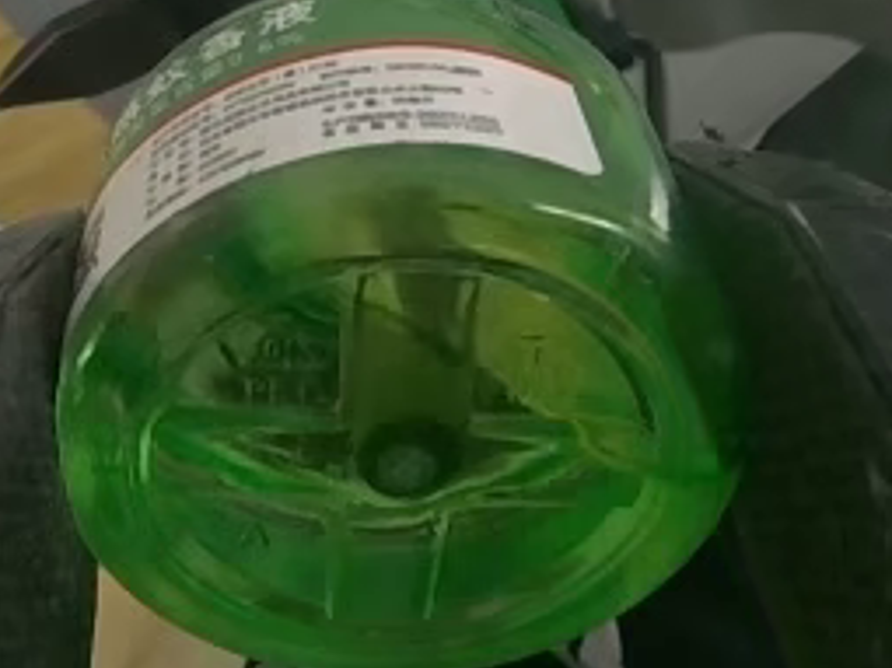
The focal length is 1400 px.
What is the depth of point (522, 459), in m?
0.09
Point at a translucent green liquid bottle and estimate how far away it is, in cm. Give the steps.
Pixel: (397, 368)
Endpoints: (75, 321), (718, 321)
Size in pixels = 718 − 75 = 643 px
Real size ≈ 3.9 cm
Depth = focal length × real size / size in pixels = 1400 × 3.9 / 643 = 8.5 cm
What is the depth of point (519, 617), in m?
0.10
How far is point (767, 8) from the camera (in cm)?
30.6
